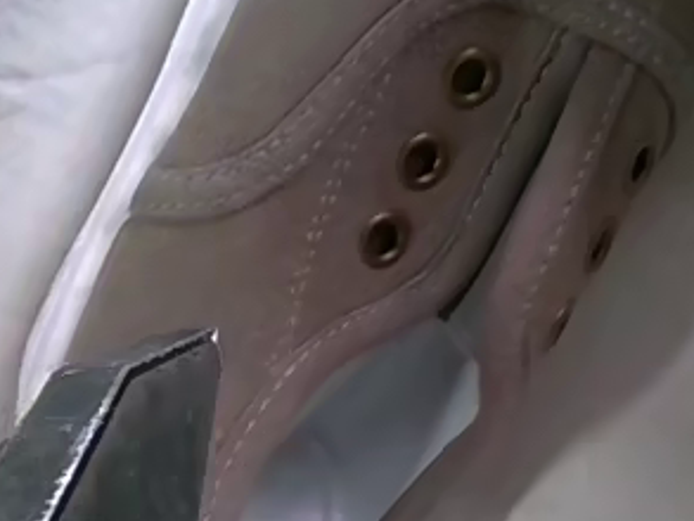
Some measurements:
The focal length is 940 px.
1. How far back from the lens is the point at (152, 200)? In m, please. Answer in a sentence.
Measured from the camera, the point at (152, 200) is 0.11 metres away.
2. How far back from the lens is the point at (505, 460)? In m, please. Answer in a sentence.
Measured from the camera, the point at (505, 460) is 0.15 metres away.
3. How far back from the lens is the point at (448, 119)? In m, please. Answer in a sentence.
Measured from the camera, the point at (448, 119) is 0.12 metres away.
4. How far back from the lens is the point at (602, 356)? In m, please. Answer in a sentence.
Measured from the camera, the point at (602, 356) is 0.14 metres away.
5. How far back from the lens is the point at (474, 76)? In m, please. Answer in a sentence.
Measured from the camera, the point at (474, 76) is 0.12 metres away.
